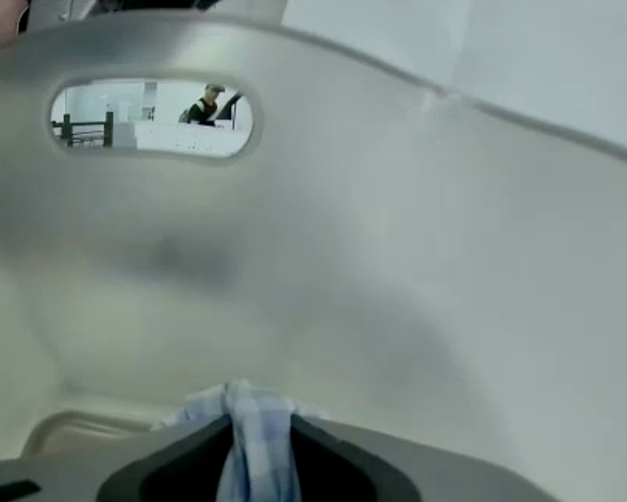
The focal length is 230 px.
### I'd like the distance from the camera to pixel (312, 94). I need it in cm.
Roughly 23.7 cm.

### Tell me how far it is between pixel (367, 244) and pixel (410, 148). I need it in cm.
Roughly 12.6 cm.

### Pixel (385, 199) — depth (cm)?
Roughly 28.2 cm.

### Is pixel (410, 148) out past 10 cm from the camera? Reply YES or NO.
YES.

